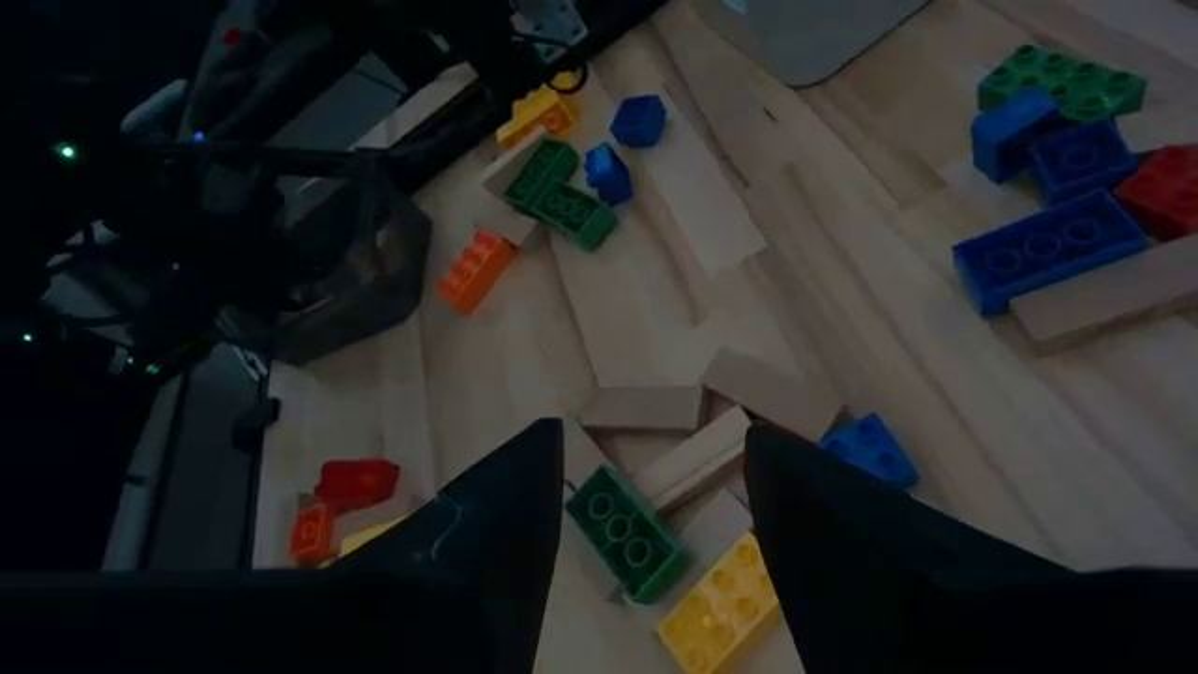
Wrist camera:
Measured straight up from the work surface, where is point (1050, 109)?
Its height is 3.4cm.
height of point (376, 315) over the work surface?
It's 1.8cm up.
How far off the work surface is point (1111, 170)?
It's 2.3cm up.
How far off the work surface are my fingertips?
The drop is 20.7cm.
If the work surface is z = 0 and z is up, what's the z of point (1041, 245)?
Its height is 2.0cm.
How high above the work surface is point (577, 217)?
Its height is 1.9cm.
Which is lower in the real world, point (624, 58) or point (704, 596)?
It's point (624, 58).
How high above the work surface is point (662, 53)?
It's 0.0cm up.
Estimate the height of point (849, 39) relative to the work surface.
It's 1.9cm up.
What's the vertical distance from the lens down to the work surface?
The camera is at 30.2cm.
